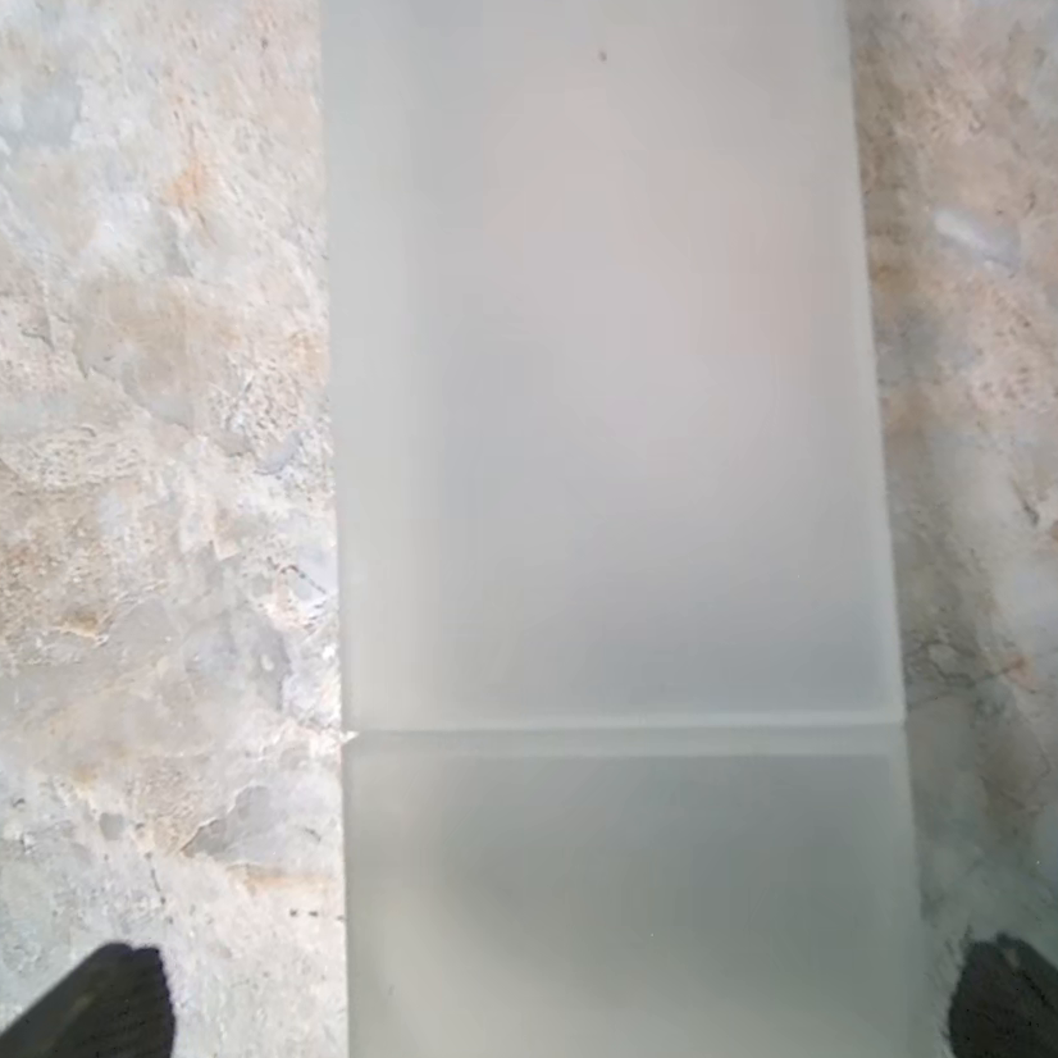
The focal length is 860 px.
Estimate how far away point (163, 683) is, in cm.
14.8
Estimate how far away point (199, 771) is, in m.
0.15
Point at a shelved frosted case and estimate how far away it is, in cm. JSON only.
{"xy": [630, 837], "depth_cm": 11.6}
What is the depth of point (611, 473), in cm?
12.3
